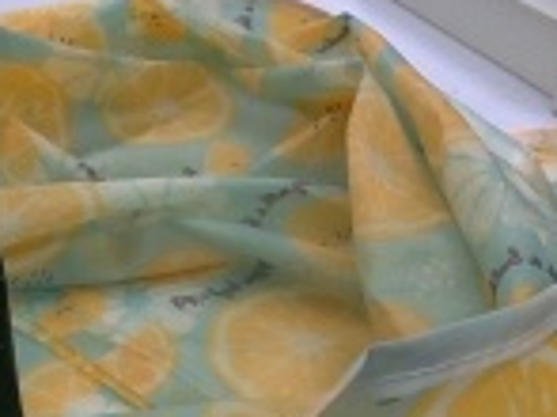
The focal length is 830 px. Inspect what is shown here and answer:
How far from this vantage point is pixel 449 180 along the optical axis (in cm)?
20.3

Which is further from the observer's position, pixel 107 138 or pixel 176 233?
pixel 107 138

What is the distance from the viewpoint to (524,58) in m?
0.357

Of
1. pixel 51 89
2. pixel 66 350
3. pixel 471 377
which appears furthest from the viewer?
pixel 51 89

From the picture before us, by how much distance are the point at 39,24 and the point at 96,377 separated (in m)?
0.127

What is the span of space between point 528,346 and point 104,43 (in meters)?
0.196

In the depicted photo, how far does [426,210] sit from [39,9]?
157 mm

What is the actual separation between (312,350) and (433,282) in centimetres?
5.1

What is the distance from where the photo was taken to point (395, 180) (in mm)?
215

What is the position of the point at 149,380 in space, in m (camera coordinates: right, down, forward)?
(-0.034, 0.045, 0.217)

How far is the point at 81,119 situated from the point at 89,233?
0.184 ft

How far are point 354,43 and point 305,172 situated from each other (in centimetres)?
5.2

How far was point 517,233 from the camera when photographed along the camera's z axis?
176mm

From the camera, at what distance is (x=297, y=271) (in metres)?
0.243

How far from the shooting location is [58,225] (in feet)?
0.767

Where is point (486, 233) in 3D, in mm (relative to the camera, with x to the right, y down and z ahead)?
(47, 6, 182)

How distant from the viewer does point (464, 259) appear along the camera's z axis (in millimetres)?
193

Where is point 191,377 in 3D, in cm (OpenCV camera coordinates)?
(-2.3, 4.5, 21.9)

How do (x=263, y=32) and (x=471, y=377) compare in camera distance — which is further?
(x=263, y=32)

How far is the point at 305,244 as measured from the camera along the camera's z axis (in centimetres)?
24.4

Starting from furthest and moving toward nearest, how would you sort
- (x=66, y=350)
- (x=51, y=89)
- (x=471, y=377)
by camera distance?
(x=51, y=89), (x=66, y=350), (x=471, y=377)

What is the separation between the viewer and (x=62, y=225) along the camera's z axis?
0.234m
